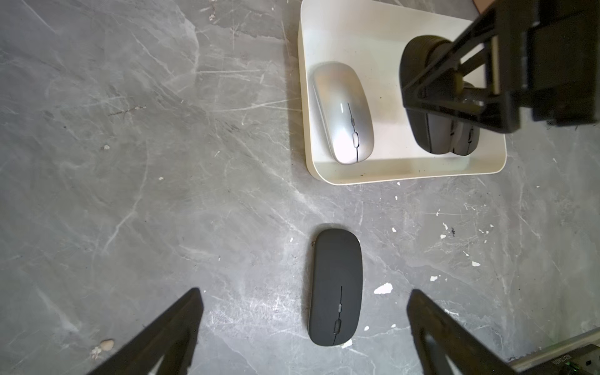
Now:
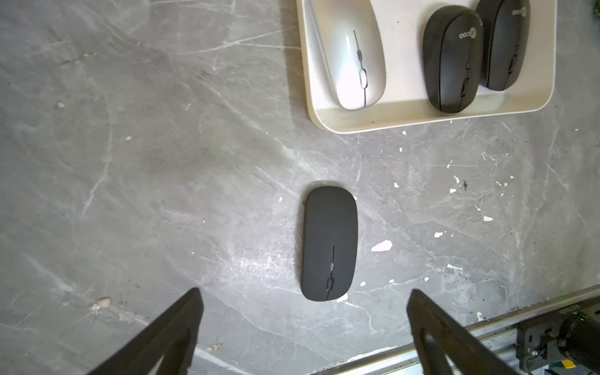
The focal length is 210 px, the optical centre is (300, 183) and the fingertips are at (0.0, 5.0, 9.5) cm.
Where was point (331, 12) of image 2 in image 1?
[331, 87]
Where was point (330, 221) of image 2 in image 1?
[338, 261]
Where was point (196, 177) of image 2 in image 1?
[217, 216]
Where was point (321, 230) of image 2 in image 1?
[330, 271]
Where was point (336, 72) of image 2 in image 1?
[333, 132]
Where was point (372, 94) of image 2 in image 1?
[363, 152]
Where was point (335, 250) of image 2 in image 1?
[342, 290]
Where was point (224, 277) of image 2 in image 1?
[233, 318]
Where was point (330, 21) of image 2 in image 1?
[330, 94]
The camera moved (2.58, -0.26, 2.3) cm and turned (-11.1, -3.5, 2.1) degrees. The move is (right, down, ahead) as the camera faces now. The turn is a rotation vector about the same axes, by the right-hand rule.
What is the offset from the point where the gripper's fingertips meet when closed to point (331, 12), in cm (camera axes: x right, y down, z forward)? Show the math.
Same point in image 1: (331, 87)
Lens distortion: small
Corrected for the turn = (331, 87) rotated by (11.1, 3.5, -2.1) degrees = (344, 29)
Shift in y = 29 − 12 = 17 px
Pixels from centre = 29 − 183 = -154 px
Depth = (focal length × move down − pixels from centre × move ahead) / shift = (210 × (-0.26) − (-154) × 2.3) / 17 = (-54.6 − (-354.2)) / 17 = 299.6 / 17 = 17.6 cm
Right of the camera ≈ 2.6 cm
Down from the camera ≈ -13.5 cm
Offset = (right, down, depth) − fingertips = (2.6, -13.5, 17.6) − (0.0, 5.0, 9.5) = (2.6, -18.5, 8.1) cm
Between the fingers? no
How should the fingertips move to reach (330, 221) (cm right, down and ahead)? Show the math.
Same point in image 1: (338, 261)
Lens distortion: small
Corrected for the turn = (338, 261) rotated by (11.1, 3.5, -2.1) degrees = (351, 216)
Shift in x = 351 − 330 = 21 px
Pixels from centre = 351 − 300 = 51 px
Depth = (focal length × move right − pixels from centre × move ahead) / shift = (210 × 2.58 − 51 × 2.3) / 21 = (541.8 − 117.3) / 21 = 424.5 / 21 = 20.2 cm
Right of the camera ≈ 2.9 cm
Down from the camera ≈ 3.5 cm
Offset = (right, down, depth) − fingertips = (2.9, 3.5, 20.2) − (0.0, 5.0, 9.5) = (2.9, -1.5, 10.7) cm
Between the fingers? no
